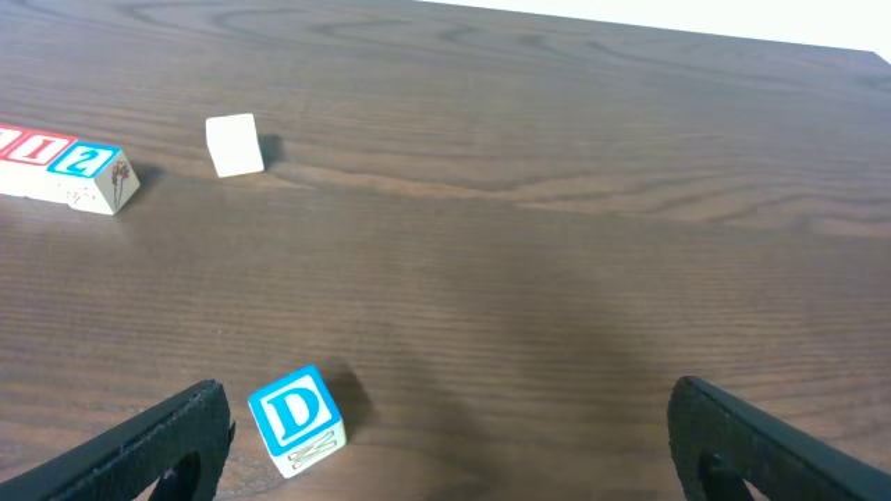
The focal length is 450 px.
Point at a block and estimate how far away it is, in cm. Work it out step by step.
Pixel: (295, 411)
Edges: (278, 381), (318, 461)
Size in pixels = sqrt((318 - 278)**2 + (461 - 381)**2) = 89 px
True size ~ 3.9 cm
Depth = focal length * true size / size in pixels = 450 * 3.9 / 89 = 19.7 cm
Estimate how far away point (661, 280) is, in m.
0.289
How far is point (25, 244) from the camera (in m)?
0.260
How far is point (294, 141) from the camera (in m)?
0.343
